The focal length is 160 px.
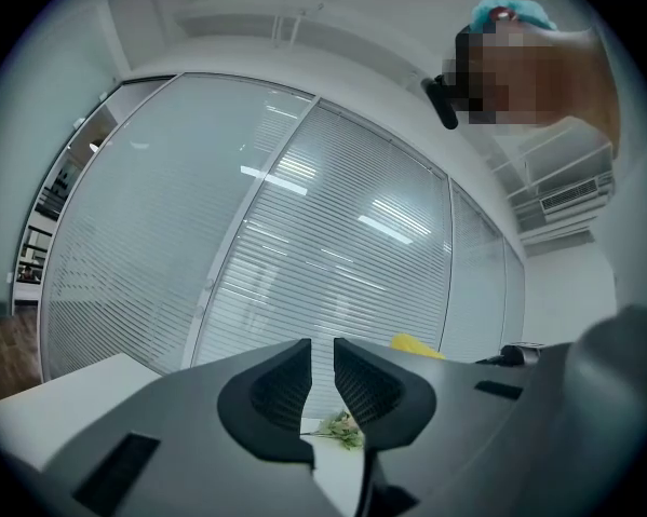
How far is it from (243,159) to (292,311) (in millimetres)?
636

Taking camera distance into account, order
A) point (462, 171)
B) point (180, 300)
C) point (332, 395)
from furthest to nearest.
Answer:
point (462, 171), point (332, 395), point (180, 300)

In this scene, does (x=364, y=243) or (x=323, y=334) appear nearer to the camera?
(x=323, y=334)

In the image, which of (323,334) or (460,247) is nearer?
(323,334)

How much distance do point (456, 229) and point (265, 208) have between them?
1.143 meters

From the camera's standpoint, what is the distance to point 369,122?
85.3cm

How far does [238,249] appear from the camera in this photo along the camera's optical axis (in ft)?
1.714

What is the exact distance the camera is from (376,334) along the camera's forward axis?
613 mm

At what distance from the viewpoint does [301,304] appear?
554mm

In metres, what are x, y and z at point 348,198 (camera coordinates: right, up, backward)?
(0.110, 0.269, -0.695)

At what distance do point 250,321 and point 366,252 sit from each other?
1.693 ft

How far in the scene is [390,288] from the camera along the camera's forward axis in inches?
26.36

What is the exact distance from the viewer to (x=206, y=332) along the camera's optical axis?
44.1 cm

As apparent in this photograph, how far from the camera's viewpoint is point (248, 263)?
0.526 meters

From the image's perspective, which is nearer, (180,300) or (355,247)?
(180,300)

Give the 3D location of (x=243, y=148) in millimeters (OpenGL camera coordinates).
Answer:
(-341, 476, -586)

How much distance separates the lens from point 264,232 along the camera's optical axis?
561 mm

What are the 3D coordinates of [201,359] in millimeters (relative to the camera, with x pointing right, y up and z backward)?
(-411, -339, -415)

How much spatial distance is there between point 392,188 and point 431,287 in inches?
22.08

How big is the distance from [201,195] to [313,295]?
557 mm

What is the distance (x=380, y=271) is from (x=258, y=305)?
0.499m

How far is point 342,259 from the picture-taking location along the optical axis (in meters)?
0.631

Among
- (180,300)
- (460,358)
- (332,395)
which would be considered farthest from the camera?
(460,358)
